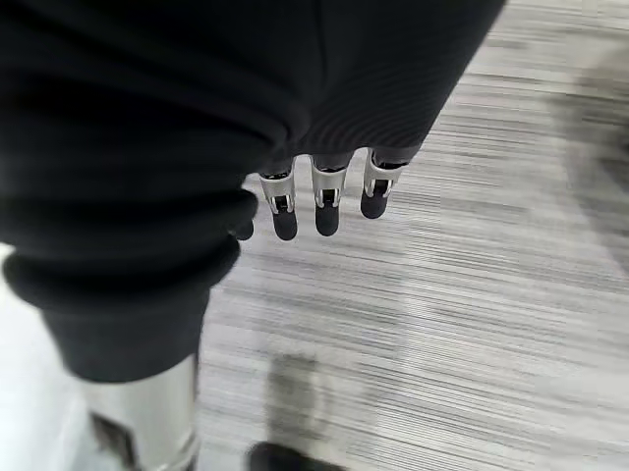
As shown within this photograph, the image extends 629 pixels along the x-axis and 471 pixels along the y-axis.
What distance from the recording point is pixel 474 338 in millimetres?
529

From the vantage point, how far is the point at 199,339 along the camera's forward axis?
7.0 centimetres

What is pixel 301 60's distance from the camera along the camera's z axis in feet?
0.155

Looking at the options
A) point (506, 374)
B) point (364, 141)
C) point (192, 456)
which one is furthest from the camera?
point (506, 374)

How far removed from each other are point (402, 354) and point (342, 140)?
1.765 feet

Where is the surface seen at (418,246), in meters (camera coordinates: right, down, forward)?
(0.217, -0.007, 0.567)

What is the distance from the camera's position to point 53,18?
0.038 meters

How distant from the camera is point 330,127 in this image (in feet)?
0.222

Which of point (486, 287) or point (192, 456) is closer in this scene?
point (192, 456)

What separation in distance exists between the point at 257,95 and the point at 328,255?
54.0 centimetres

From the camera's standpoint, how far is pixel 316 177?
0.176 m

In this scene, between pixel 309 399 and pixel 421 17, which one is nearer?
pixel 421 17

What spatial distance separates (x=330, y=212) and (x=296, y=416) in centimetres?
42.9

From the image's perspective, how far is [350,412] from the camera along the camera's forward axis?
0.534 meters

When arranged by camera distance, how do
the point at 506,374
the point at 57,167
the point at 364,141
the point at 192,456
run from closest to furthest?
1. the point at 57,167
2. the point at 364,141
3. the point at 192,456
4. the point at 506,374

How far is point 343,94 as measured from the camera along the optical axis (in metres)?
0.059

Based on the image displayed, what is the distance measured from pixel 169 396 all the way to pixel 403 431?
0.561 m

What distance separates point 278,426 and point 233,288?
0.845 ft

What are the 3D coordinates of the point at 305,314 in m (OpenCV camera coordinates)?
(0.011, 0.119, 0.575)

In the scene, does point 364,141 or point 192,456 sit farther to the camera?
point 192,456

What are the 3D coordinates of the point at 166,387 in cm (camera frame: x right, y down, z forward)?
(-2.9, 3.0, 6.8)

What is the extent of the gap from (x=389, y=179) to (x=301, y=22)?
0.126 m

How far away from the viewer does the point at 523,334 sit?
519mm
